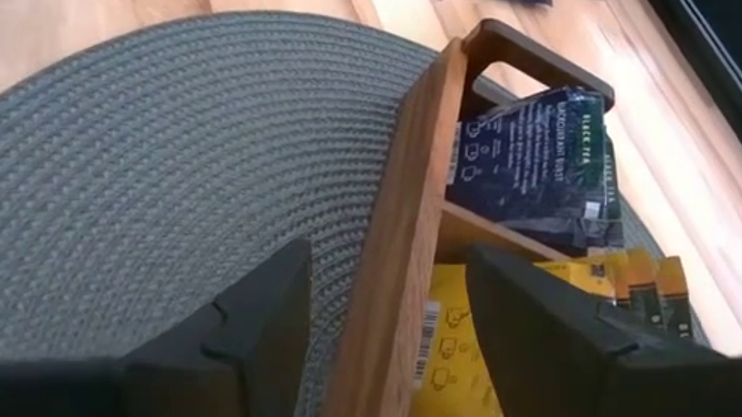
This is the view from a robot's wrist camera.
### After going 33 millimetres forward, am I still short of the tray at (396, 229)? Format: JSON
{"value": true}

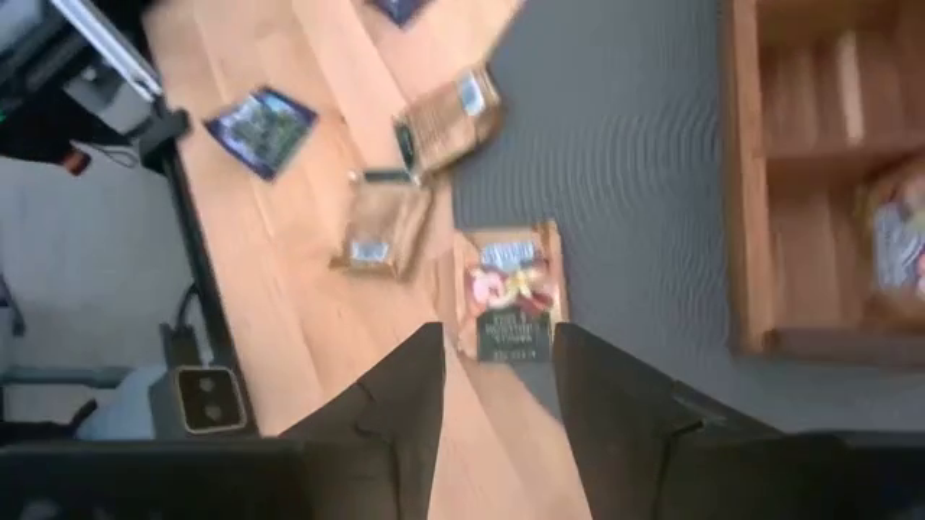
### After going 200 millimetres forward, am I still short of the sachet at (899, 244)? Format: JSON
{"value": false}

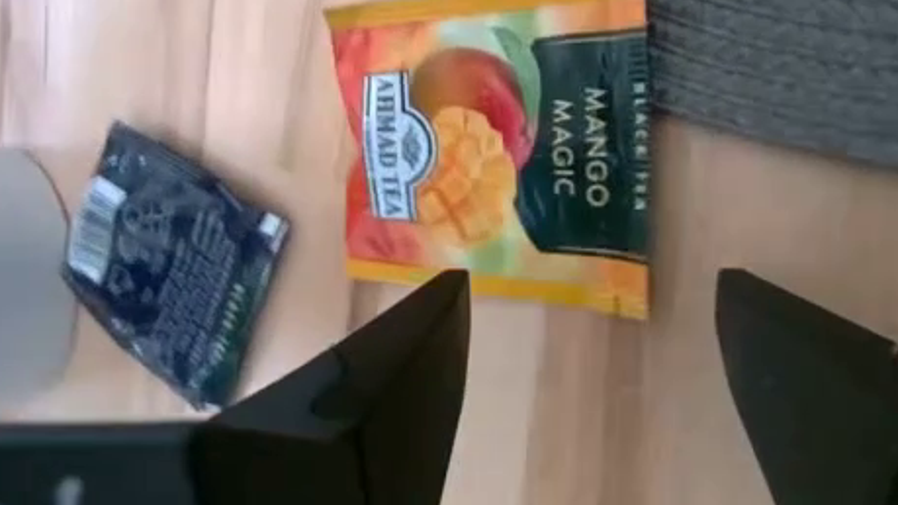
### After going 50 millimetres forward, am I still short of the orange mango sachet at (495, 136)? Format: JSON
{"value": false}

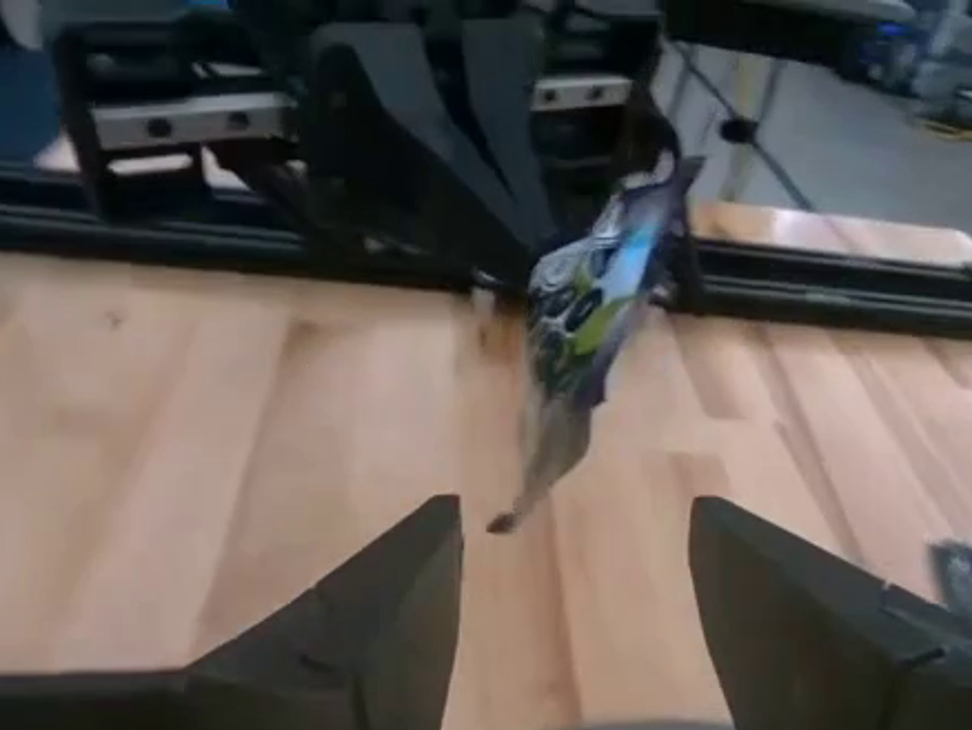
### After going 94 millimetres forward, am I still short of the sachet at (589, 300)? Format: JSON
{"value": false}

